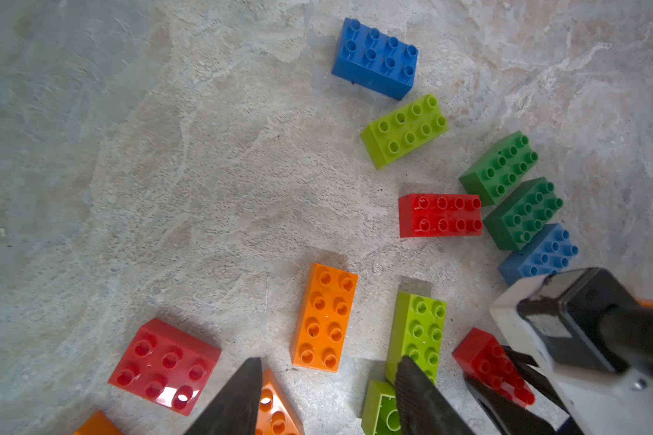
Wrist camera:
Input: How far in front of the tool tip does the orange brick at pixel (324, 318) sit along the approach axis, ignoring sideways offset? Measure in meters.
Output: 0.06 m.
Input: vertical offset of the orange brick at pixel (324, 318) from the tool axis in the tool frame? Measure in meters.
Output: 0.04 m down.
